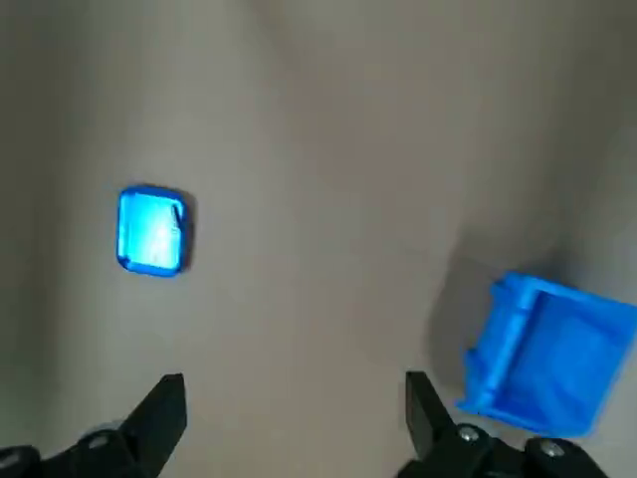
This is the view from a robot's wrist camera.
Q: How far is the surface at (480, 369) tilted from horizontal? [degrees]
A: 84
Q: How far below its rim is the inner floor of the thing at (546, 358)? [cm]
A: 7.7
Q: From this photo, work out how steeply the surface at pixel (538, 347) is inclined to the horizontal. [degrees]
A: 1
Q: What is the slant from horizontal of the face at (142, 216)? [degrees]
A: 1
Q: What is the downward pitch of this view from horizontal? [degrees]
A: 78
